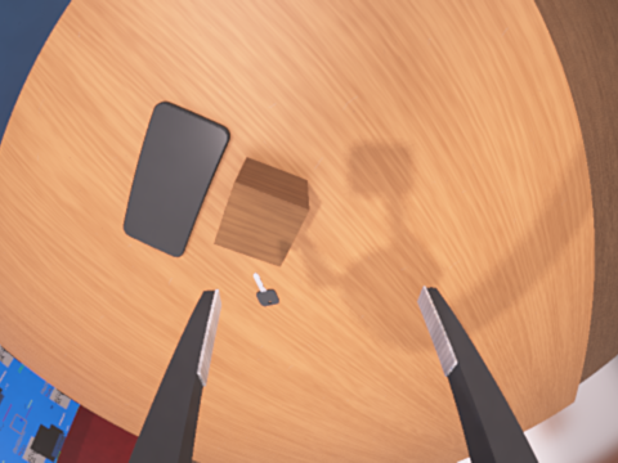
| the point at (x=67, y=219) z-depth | 27.6cm |
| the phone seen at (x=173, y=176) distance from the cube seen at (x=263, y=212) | 9.9cm |
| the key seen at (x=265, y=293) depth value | 33.2cm |
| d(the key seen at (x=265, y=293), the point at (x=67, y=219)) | 25.0cm |
